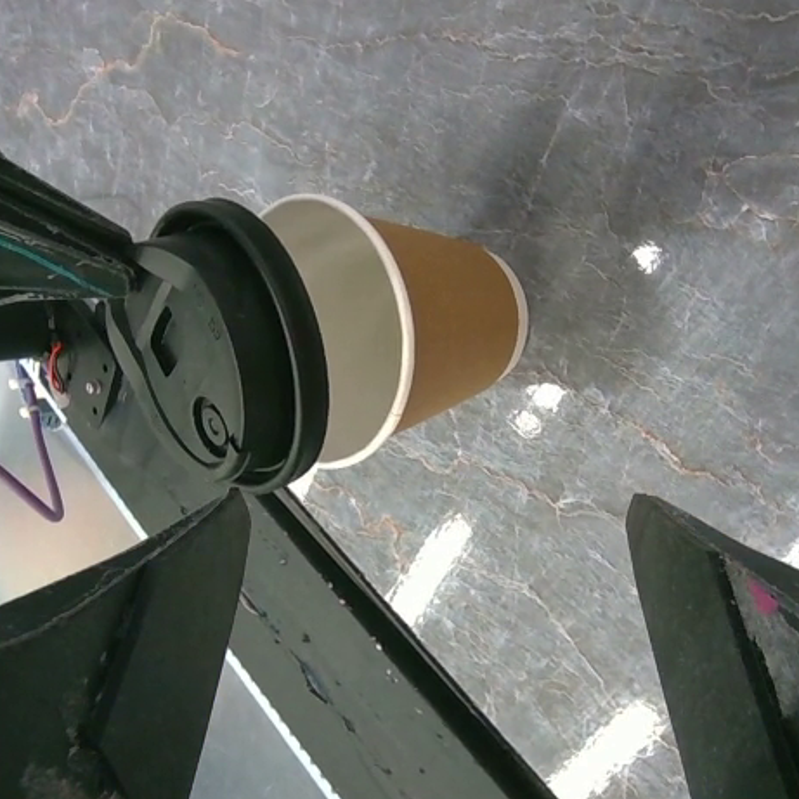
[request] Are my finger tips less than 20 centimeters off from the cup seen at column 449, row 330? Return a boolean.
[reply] true
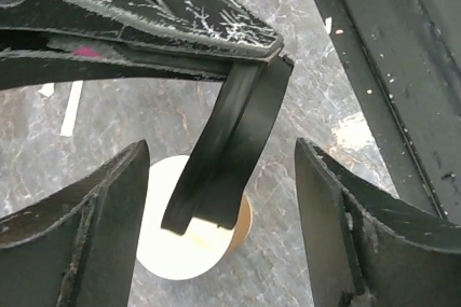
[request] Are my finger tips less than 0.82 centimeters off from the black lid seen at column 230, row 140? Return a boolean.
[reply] false
